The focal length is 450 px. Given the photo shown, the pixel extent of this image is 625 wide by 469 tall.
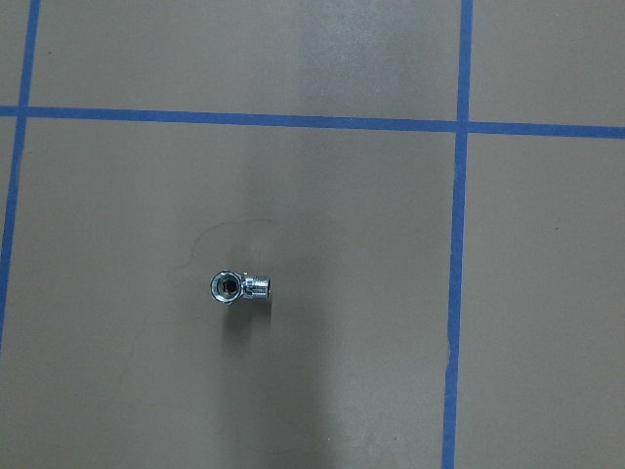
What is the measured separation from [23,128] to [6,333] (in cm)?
18.8

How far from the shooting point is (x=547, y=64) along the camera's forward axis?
15.33 inches

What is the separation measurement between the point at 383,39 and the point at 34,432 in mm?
465

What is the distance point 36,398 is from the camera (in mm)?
397

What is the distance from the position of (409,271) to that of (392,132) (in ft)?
0.400

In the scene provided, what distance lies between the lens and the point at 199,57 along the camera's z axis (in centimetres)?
41.0

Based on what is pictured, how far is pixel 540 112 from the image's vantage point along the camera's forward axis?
38.7cm

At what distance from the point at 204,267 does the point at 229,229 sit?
0.040 m

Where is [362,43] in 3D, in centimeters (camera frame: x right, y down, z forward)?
(4.5, -16.9, 40.1)

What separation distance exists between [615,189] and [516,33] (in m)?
0.158

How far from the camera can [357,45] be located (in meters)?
0.402

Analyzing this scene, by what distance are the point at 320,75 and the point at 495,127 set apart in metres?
0.159

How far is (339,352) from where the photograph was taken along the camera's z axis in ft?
1.262

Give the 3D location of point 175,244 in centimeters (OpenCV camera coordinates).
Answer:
(-12.2, 1.1, 40.0)

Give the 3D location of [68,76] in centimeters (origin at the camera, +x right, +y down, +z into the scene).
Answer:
(-22.6, -14.5, 41.7)

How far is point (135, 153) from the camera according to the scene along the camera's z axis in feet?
1.339

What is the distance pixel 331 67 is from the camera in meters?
0.402

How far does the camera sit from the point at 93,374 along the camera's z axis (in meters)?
0.396
